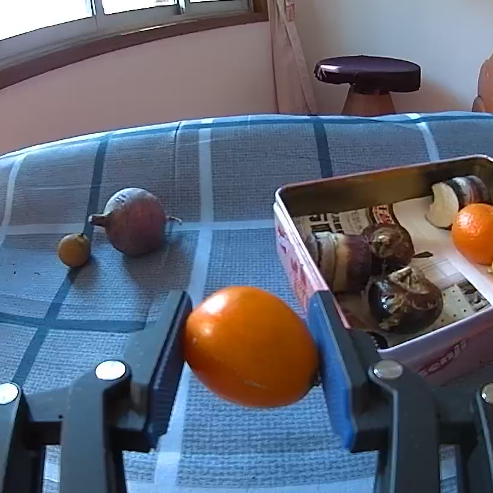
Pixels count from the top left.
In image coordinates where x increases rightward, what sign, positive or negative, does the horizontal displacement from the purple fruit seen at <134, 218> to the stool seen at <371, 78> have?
Positive.
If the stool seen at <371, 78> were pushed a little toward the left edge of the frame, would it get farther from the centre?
No.
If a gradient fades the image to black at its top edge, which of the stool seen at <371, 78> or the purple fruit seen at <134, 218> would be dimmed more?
The stool.
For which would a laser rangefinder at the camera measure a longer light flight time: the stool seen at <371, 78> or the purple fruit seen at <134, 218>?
The stool.
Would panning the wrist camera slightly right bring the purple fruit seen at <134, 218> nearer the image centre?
No.
